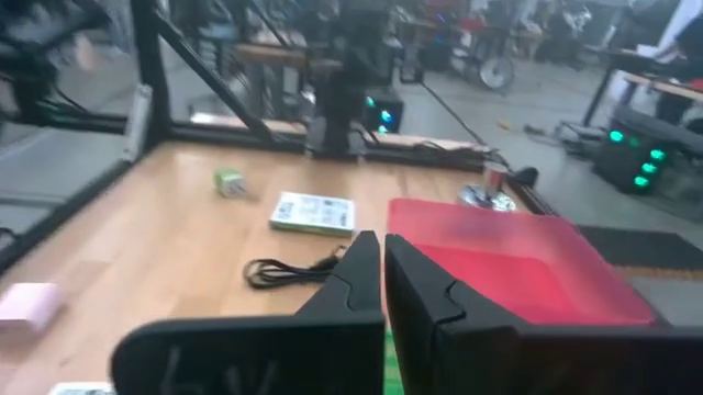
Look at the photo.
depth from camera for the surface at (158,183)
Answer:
I'd estimate 57.7 centimetres.
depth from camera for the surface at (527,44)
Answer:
I'd estimate 455.2 centimetres.
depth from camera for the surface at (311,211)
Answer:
I'd estimate 53.3 centimetres.
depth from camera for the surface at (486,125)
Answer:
I'd estimate 427.8 centimetres.
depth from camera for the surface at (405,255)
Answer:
I'd estimate 8.9 centimetres.
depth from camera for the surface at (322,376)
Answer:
I'd estimate 3.8 centimetres.
